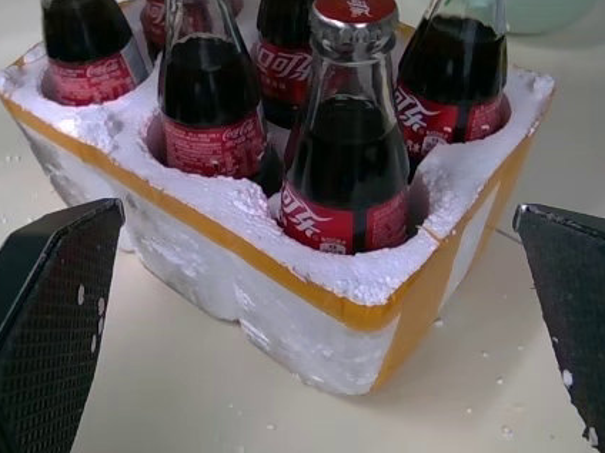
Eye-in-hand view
camera to the cola bottles at (347, 134) distance pls
0.191m

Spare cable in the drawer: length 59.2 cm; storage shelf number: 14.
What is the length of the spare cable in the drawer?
59.2 cm

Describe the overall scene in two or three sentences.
Several glass bottles of dark cola with red labels stand in a white foam holder edged with yellow-orange tape. The holder sits on a pale surface scattered with small white crumbs. Two dark, textured gripper fingers reach in from the left and right sides.

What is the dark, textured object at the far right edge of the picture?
It is one of the gripper's fingers.

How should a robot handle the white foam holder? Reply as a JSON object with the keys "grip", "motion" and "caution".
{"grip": "gentle and even, without squeezing hard", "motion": "slow and level", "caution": "the foam can crumble and the glass bottles could tip or knock together"}

Of the surface at (343, 113) and the surface at (26, 430), which sits deeper in the scene?
the surface at (343, 113)

